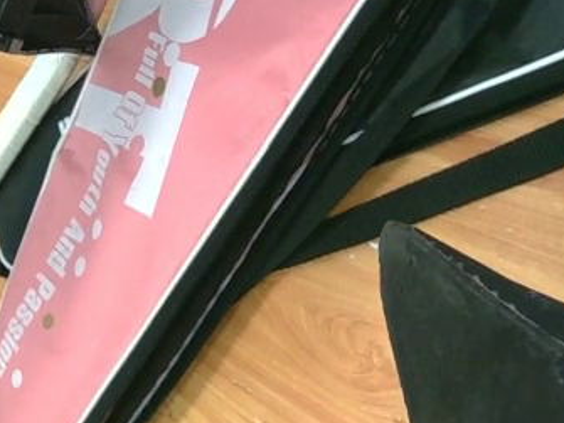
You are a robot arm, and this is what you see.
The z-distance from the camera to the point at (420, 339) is 5in.
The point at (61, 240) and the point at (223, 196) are 5in apart.
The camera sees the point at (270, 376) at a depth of 15in.
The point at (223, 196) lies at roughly 14in from the camera.
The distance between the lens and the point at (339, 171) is 14in.
